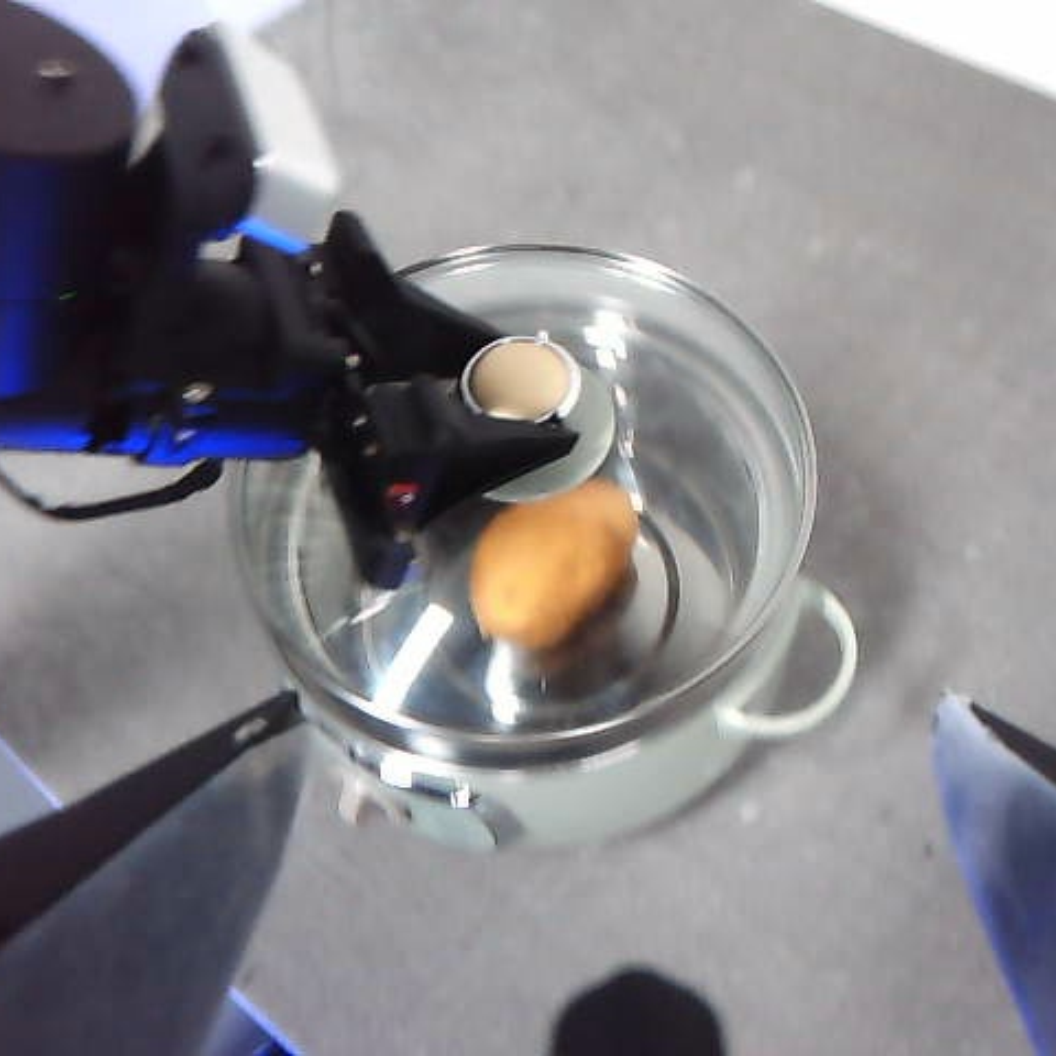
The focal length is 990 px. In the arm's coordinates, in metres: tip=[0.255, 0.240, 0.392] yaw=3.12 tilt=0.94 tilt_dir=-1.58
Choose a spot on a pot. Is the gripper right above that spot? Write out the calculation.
Pot: pixel (559, 799)
Spot straight below the gripper: (628, 1030)
Error right in the image ≈ -0.028 m
Error up in the image ≈ 0.073 m
Image right, in the arm's axes = (cos(yaw), sin(yaw)) = (cos(3.12), sin(3.12)) = (-1.000, 0.022)
Image up, in the arm's axes = (-sin(yaw), cos(yaw)) = (-0.022, -1.000)
Move = error right · image right + error up · image up = -0.028 · (-1.000, 0.022) + 0.073 · (-0.022, -1.000) = (0.026, -0.074) m
Target = tip + move = (0.255, 0.240) + (0.026, -0.074) = (0.281, 0.166) m
Length of the move = √(0.026² + (-0.074)²) = 0.078 m
Lined up (within 0.02 m)? 0.078 ≥ 0.02, so no
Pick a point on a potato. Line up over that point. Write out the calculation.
Potato: pixel (551, 566)
Spot straight below the gripper: (628, 1030)
Error right in the image ≈ -0.036 m
Error up in the image ≈ 0.178 m
Image right, in the arm's axes = (cos(yaw), sin(yaw)) = (cos(3.12), sin(3.12)) = (-1.000, 0.022)
Image up, in the arm's axes = (-sin(yaw), cos(yaw)) = (-0.022, -1.000)
Move = error right · image right + error up · image up = -0.036 · (-1.000, 0.022) + 0.178 · (-0.022, -1.000) = (0.032, -0.179) m
Target = tip + move = (0.255, 0.240) + (0.032, -0.179) = (0.287, 0.061) m
Length of the move = √(0.032² + (-0.179)²) = 0.182 m
Already lined up (within 0.02 m)? 0.182 ≥ 0.02, so no
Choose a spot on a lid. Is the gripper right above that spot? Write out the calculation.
Lid: pixel (716, 419)
Spot straight below the gripper: (628, 1030)
Error right in the image ≈ 0.040 m
Error up in the image ≈ 0.242 m
Image right, in the arm's axes = (cos(yaw), sin(yaw)) = (cos(3.12), sin(3.12)) = (-1.000, 0.022)
Image up, in the arm's axes = (-sin(yaw), cos(yaw)) = (-0.022, -1.000)
Move = error right · image right + error up · image up = 0.040 · (-1.000, 0.022) + 0.242 · (-0.022, -1.000) = (-0.045, -0.241) m
Target = tip + move = (0.255, 0.240) + (-0.045, -0.241) = (0.210, -0.001) m
Length of the move = √((-0.045)² + (-0.241)²) = 0.245 m
Lined up (within 0.02 m)? 0.245 ≥ 0.02, so no
